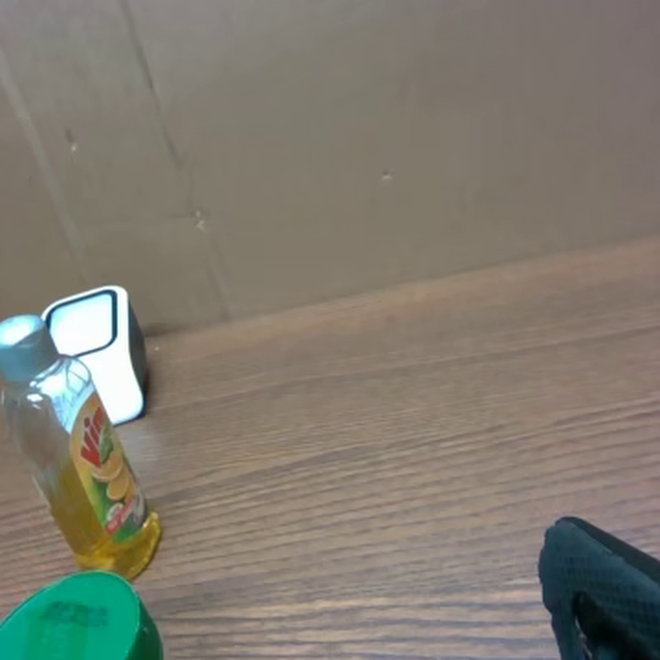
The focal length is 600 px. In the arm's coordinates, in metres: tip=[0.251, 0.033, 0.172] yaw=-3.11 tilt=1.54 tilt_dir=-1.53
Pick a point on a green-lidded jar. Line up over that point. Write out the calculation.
Green-lidded jar: pixel (83, 622)
Going straight down, the gripper lands: below the image
Gap right in the image ≈ -0.099 m
Gap up in the image ≈ 0.083 m
Image right, in the arm's axes = (cos(yaw), sin(yaw)) = (cos(-3.11), sin(-3.11)) = (-1.000, -0.032)
Image up, in the arm's axes = (-sin(yaw), cos(yaw)) = (0.032, -1.000)
Move = gap right * image right + gap up * image up = -0.099 * (-1.000, -0.032) + 0.083 * (0.032, -1.000) = (0.102, -0.080) m
Goal = tip + move = (0.251, 0.033) + (0.102, -0.080) = (0.353, -0.047) m
Length of the move = sqrt(0.102^2 + (-0.080)^2) = 0.130 m
Lined up before moving (within 0.02 m)? 0.130 >= 0.02, so no
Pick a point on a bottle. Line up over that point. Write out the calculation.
Bottle: pixel (63, 431)
Going straight down, the gripper lands: below the image
Gap right in the image ≈ -0.132 m
Gap up in the image ≈ 0.187 m
Image right, in the arm's axes = (cos(yaw), sin(yaw)) = (cos(-3.11), sin(-3.11)) = (-1.000, -0.032)
Image up, in the arm's axes = (-sin(yaw), cos(yaw)) = (0.032, -1.000)
Move = gap right * image right + gap up * image up = -0.132 * (-1.000, -0.032) + 0.187 * (0.032, -1.000) = (0.138, -0.183) m
Goal = tip + move = (0.251, 0.033) + (0.138, -0.183) = (0.389, -0.150) m
Length of the move = sqrt(0.138^2 + (-0.183)^2) = 0.229 m
Lined up before moving (within 0.02 m)? 0.229 >= 0.02, so no
